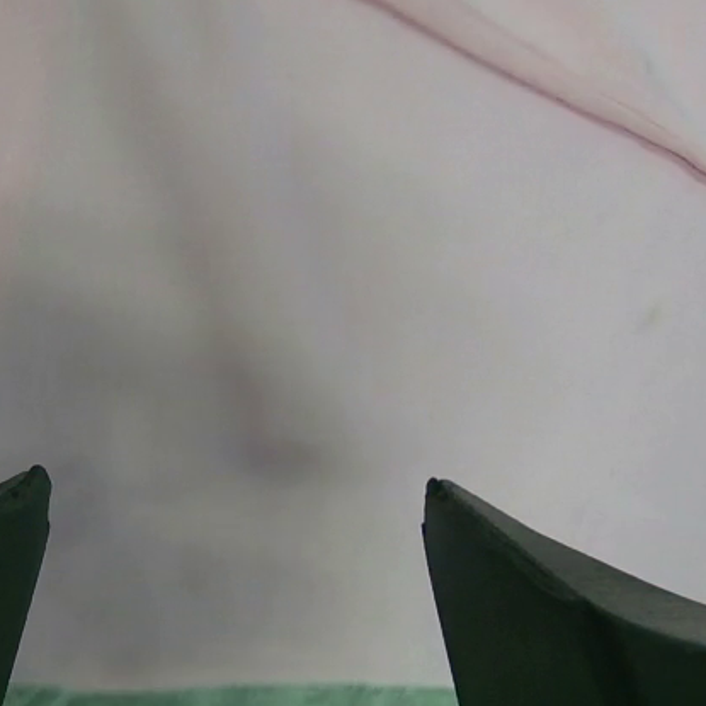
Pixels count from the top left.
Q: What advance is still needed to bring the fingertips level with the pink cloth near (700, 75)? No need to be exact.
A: The pink cloth near (700, 75): 0.20 meters.
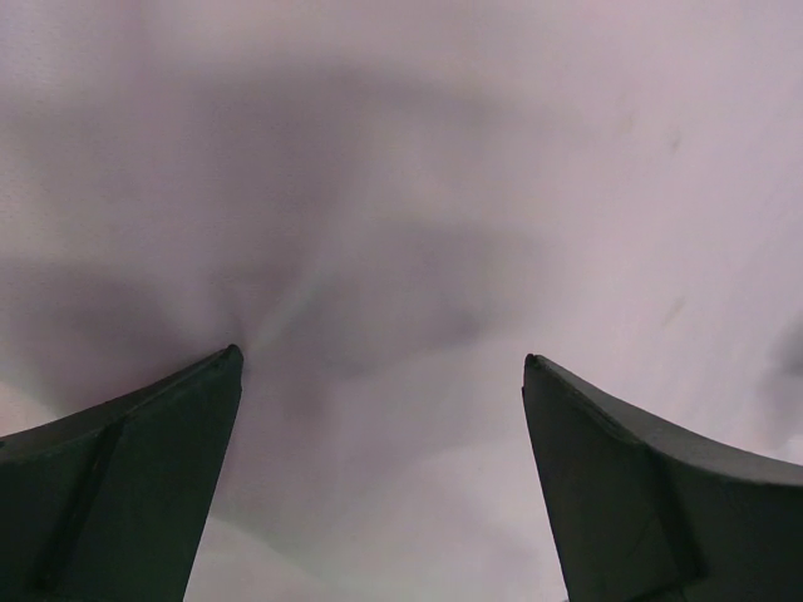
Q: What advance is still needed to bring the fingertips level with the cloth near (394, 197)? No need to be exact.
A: The cloth near (394, 197): 0.04 meters.
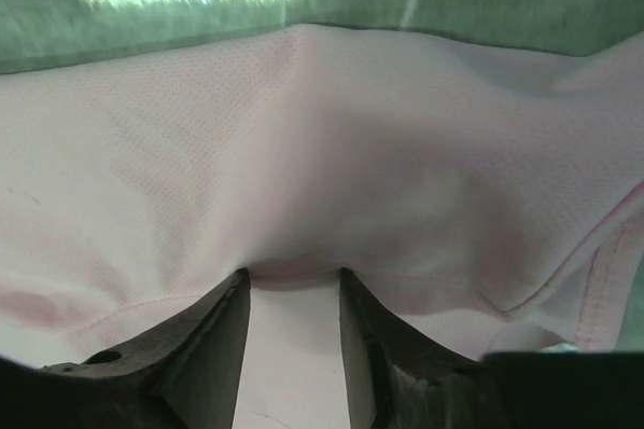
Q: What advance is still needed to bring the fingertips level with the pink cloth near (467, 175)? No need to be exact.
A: The pink cloth near (467, 175): 0.01 meters.
